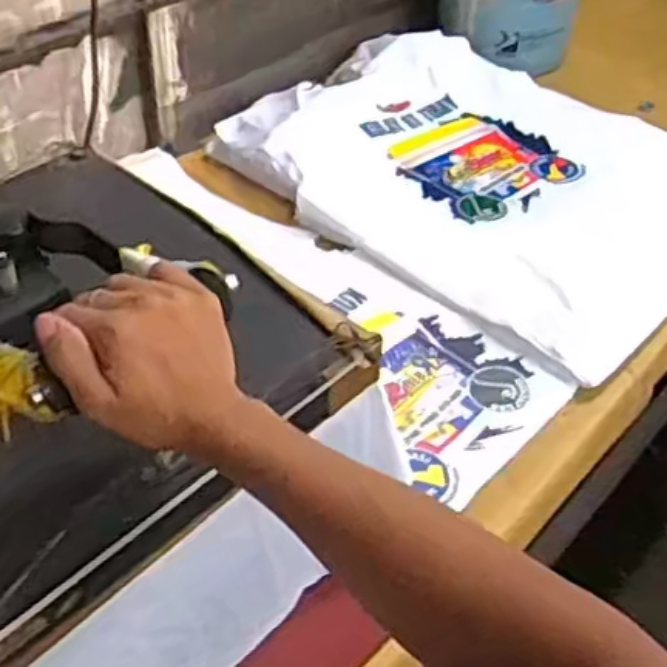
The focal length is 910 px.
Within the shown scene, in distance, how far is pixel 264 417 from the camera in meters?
0.518

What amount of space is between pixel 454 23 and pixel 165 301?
129.5cm

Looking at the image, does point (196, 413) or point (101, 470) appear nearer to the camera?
point (196, 413)

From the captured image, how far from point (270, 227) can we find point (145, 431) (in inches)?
30.53

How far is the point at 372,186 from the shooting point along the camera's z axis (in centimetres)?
129.5

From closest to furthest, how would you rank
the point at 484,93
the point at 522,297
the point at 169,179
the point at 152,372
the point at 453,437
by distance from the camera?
the point at 152,372 < the point at 453,437 < the point at 522,297 < the point at 169,179 < the point at 484,93

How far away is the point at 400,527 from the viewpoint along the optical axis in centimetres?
45.2

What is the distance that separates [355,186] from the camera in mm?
1285

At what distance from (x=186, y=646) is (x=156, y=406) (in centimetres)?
29.7

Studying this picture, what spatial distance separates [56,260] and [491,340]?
22.28 inches

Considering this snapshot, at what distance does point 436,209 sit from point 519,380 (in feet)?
1.090

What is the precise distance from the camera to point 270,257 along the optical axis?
1217mm

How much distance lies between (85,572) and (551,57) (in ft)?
4.389

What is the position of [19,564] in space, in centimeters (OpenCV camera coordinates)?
(-18.2, 13.4, 55.2)

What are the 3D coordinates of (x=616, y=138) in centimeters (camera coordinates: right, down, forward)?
(44.3, -30.5, 139.1)

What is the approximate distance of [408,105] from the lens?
1.461 metres

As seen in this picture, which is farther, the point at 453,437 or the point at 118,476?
the point at 453,437

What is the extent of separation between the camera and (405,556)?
449 mm

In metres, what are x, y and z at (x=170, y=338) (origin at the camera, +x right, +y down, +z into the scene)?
(-0.090, 0.002, 0.512)

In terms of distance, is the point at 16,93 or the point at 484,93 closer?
the point at 16,93

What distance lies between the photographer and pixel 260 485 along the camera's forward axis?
49.8 centimetres

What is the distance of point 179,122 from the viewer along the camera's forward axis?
1.417 metres

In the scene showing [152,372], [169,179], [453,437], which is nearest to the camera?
[152,372]
